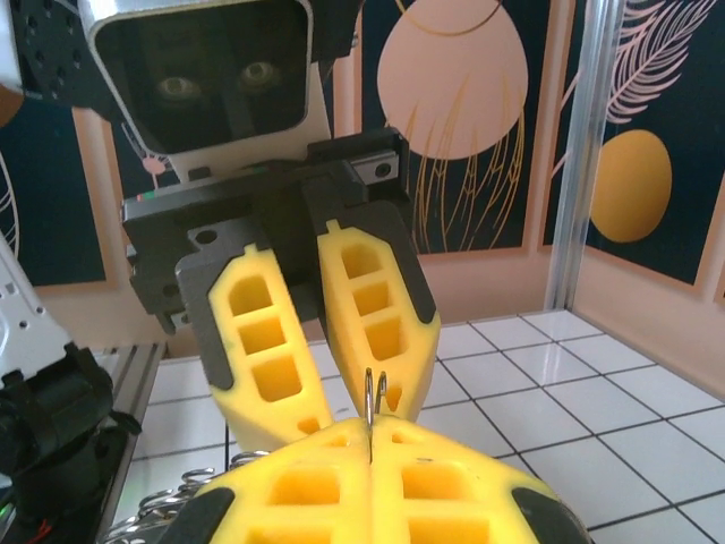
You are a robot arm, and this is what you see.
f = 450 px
Where along the depth axis is point (510, 321), counting from the camera?
A: 40.5 cm
B: 77.6 cm
C: 148.6 cm
Answer: B
How much more distant than point (467, 457) is point (639, 455)?
A: 26.1 cm
B: 39.9 cm
Answer: B
How far does the camera sit from point (530, 124)?
A: 75.3 cm
B: 134.2 cm
Answer: A
What margin of depth does point (315, 151) have over point (189, 75)?
A: 3.8 cm
B: 5.8 cm
C: 9.1 cm
Answer: B
At what distance from the camera does point (701, 32) appear?
A: 30.6 cm
B: 58.8 cm
Answer: B
